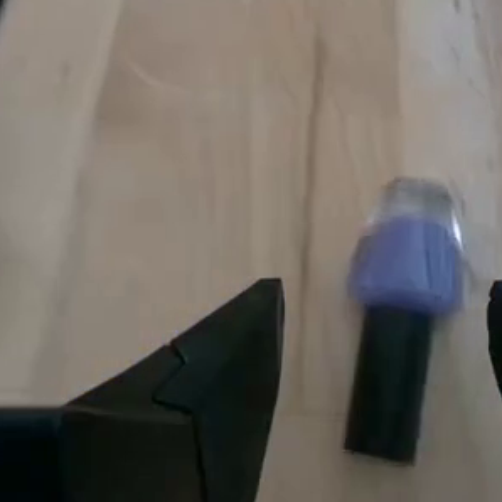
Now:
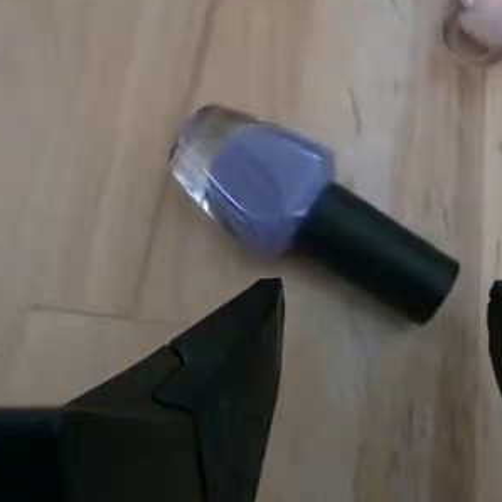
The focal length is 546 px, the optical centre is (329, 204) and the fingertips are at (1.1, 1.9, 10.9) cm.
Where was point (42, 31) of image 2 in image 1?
[177, 169]
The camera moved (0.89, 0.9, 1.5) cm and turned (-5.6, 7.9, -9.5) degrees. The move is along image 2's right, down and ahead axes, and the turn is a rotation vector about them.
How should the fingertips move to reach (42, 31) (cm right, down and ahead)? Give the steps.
In image 1: (177, 169)
Lens distortion: small
Without the rotation = (177, 169) rotated by (5.6, -7.9, 9.5) degrees = (103, 79)
Parallax in x = 103 - 42 = 61 px
Pixels from centre = 103 - 329 = -226 px
Depth = (focal length × move right - pixels from centre × move ahead) / parallax = (546 × 0.89 - (-226) × 1.5) / 61 = (485.94 - (-339)) / 61 = 824.94 / 61 = 13.5 cm
Right of the camera = (x - centre x) × depth / focal length = (42 - 329) × 13.5 / 546 = -7.1 cm
Down from the camera = (y - centre y) × depth / focal length = (31 - 204) × 13.5 / 546 = -4.3 cm
Offset = (right, down, depth) - fingertips = (-7.1, -4.3, 13.5) - (1.1, 1.9, 10.9) = (-8.2, -6.2, 2.6) cm
Is that point where the fingertips would close? no
